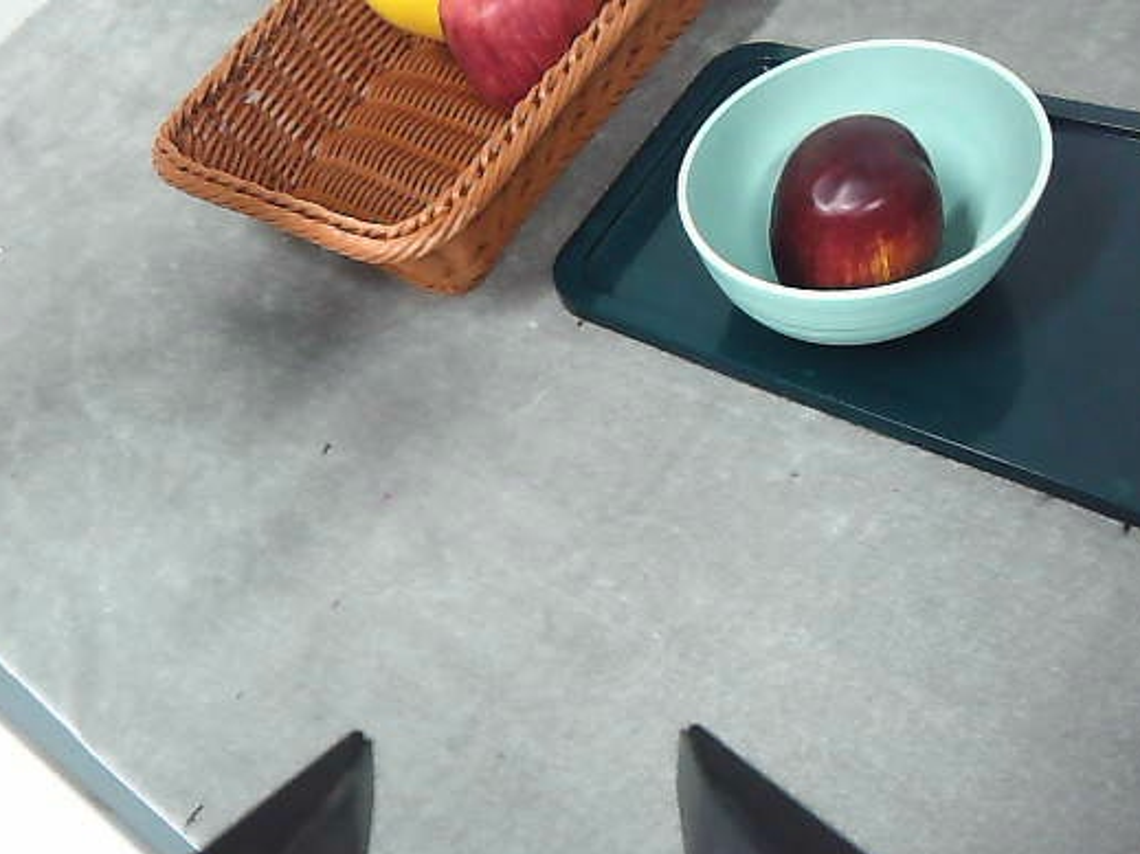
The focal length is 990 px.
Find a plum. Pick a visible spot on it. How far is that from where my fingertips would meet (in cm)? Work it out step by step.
Where the fingertips would meet: at (528, 761), depth ≈ 12.3 cm
Plum: at (855, 203), depth ≈ 32.8 cm
Forward = object depth − fingertip depth = 32.8 − 12.3 = 20.5 cm
Right of the fingertips ≈ 11.0 cm
Down from the fingertips ≈ -13.6 cm
Distance = √(forward² + right² + down²) = √(20.5² + 11.0² + (-13.6)²) = 26.9 cm
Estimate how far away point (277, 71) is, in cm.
49.6
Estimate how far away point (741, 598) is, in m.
0.338
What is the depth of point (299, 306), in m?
0.480
